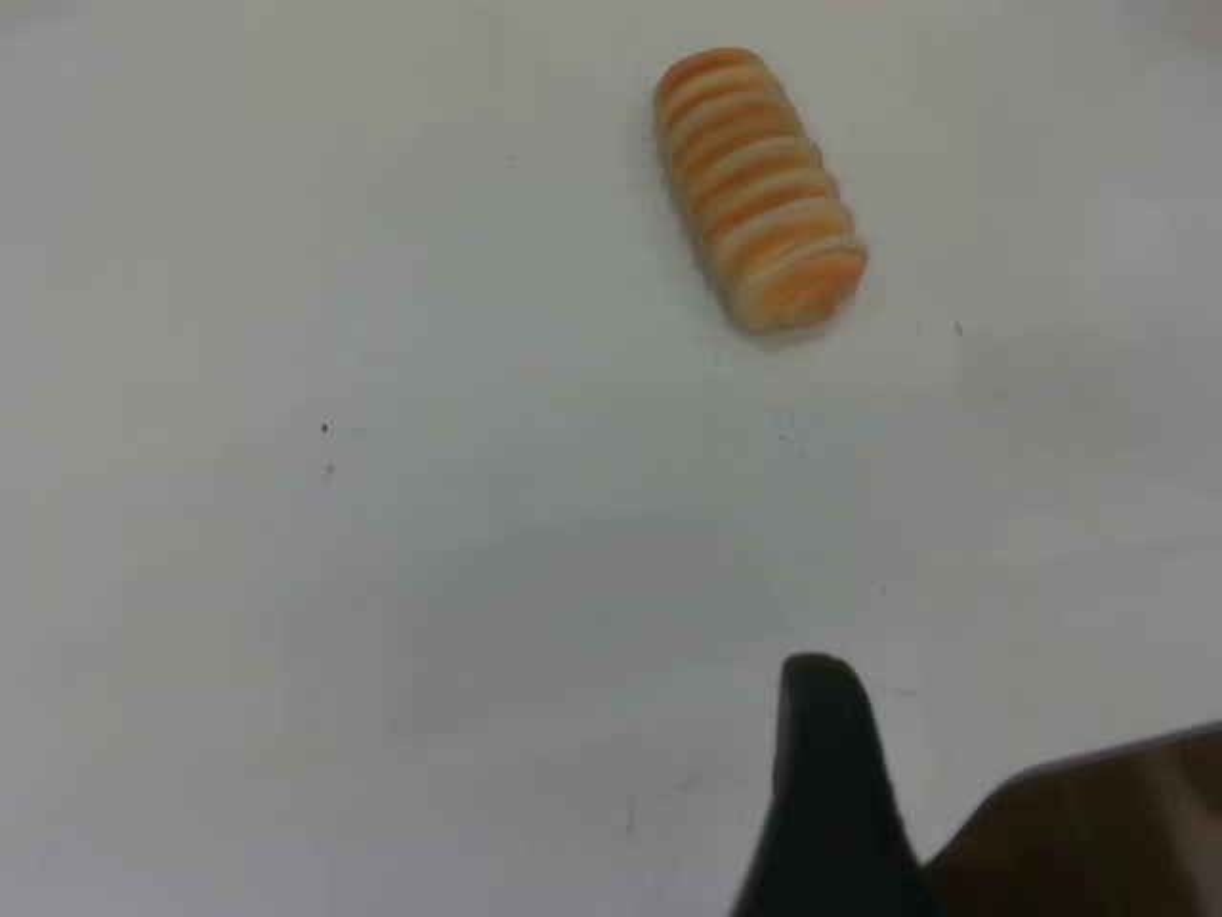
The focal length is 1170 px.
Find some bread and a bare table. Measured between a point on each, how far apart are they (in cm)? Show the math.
Bread: at (757, 186), depth ≈ 49.1 cm
Bare table: at (382, 574), depth ≈ 46.4 cm
Difference in the image plane ≈ 22.1 cm
Depth difference = 49.1 - 46.4 = 2.7 cm
Total distance = √(difference in the image plane² + depth difference²) = √(22.1² + 2.7²) = 22.3 cm
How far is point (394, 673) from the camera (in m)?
0.446
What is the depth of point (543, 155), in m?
0.557
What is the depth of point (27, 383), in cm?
51.6
